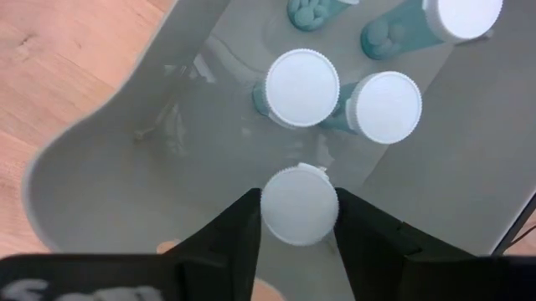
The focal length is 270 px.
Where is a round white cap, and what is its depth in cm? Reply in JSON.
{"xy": [298, 199], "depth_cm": 9.0}
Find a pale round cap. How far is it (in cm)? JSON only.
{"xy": [461, 19], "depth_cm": 9.6}
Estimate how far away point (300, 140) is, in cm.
15.9
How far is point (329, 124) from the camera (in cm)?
14.7
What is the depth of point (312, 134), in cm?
15.9
